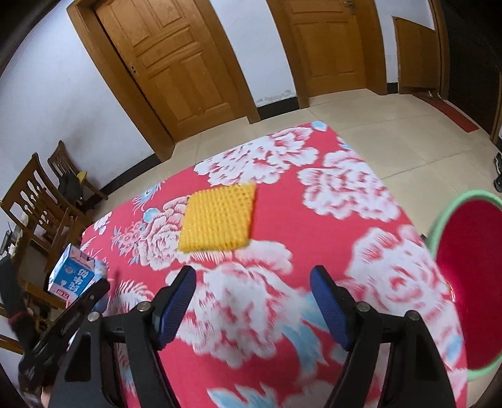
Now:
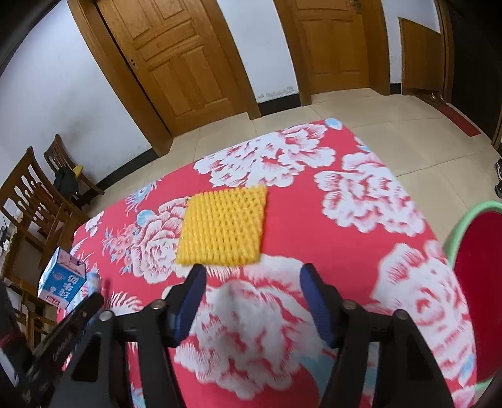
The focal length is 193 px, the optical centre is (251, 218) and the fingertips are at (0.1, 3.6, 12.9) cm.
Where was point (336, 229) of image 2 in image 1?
[315, 217]
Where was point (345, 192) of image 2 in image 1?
[325, 186]
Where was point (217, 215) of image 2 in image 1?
[213, 209]
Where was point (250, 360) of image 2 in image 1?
[240, 331]
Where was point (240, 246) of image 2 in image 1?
[231, 233]
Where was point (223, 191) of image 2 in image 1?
[219, 189]
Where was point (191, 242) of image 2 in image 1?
[191, 232]
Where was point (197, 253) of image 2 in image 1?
[196, 241]
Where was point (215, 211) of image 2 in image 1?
[212, 206]
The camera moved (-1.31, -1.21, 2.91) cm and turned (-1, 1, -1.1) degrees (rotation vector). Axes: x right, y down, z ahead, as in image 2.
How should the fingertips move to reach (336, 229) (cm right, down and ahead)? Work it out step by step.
Same point in image 1: (315, 217)
Lens distortion: too large to triangulate
Depth ≈ 14.8 cm
Right of the camera ≈ 7.0 cm
Down from the camera ≈ 0.9 cm
Offset = (right, down, depth) - fingertips = (7.0, 0.9, 14.8) - (0.1, 3.6, 12.9) = (6.9, -2.7, 1.9) cm
Between the fingers? no
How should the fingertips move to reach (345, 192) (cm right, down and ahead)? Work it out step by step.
Same point in image 1: (325, 186)
Lens distortion: too large to triangulate
Depth ≈ 16.4 cm
Right of the camera ≈ 8.8 cm
Down from the camera ≈ -2.4 cm
Offset = (right, down, depth) - fingertips = (8.8, -2.4, 16.4) - (0.1, 3.6, 12.9) = (8.7, -6.0, 3.5) cm
Between the fingers? no
